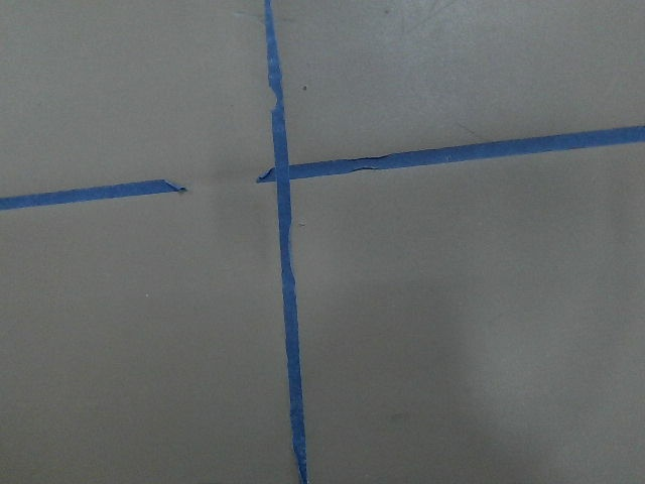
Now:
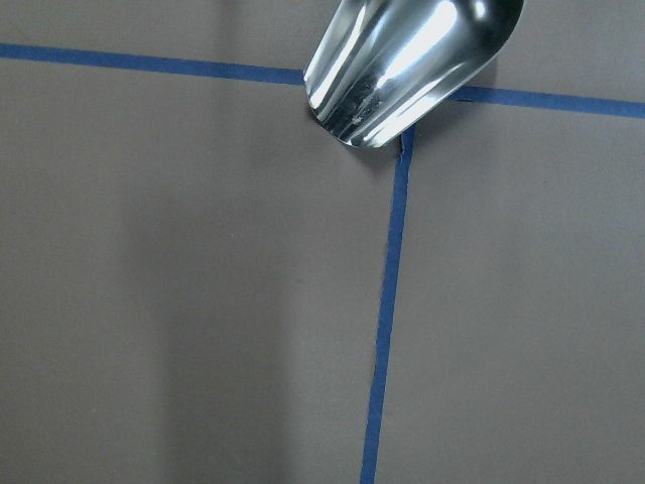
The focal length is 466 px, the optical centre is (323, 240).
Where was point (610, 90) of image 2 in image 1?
out of view
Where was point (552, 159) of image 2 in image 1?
out of view
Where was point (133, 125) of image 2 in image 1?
[614, 204]
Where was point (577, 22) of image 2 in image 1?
out of view
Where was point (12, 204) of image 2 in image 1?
[482, 313]
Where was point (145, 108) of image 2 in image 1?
[626, 183]
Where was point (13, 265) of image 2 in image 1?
[492, 381]
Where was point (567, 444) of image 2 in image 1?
out of view
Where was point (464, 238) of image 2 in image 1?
out of view
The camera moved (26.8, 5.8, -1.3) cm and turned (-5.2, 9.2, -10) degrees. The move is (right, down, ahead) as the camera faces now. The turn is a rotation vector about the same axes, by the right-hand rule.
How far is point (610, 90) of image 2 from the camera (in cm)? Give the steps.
Match in image 1: out of view, so can't triangulate
Estimated depth ≈ 31.2 cm
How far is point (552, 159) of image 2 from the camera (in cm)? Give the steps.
Match in image 1: out of view, so can't triangulate
Estimated depth ≈ 31.7 cm
